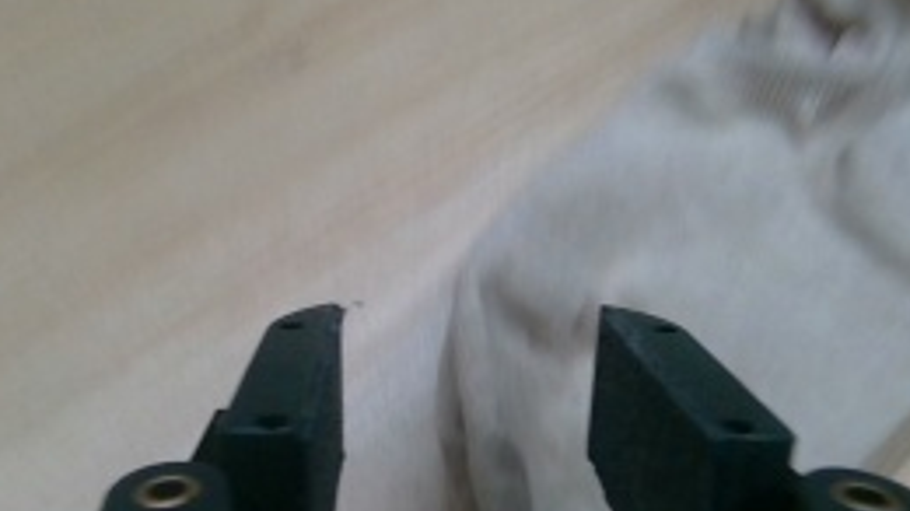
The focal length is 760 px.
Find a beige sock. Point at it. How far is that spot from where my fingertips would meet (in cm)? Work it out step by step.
Where the fingertips would meet: pixel (460, 376), depth ≈ 11.4 cm
Beige sock: pixel (813, 201), depth ≈ 16.1 cm
Forward = object depth − fingertip depth = 16.1 − 11.4 = 4.7 cm
Right of the fingertips ≈ 7.9 cm
Down from the fingertips ≈ -3.4 cm
Distance = √(forward² + right² + down²) = √(4.7² + 7.9² + (-3.4)²) = 9.8 cm
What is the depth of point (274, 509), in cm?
7.5
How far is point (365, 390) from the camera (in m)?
0.145
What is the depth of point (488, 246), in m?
0.159
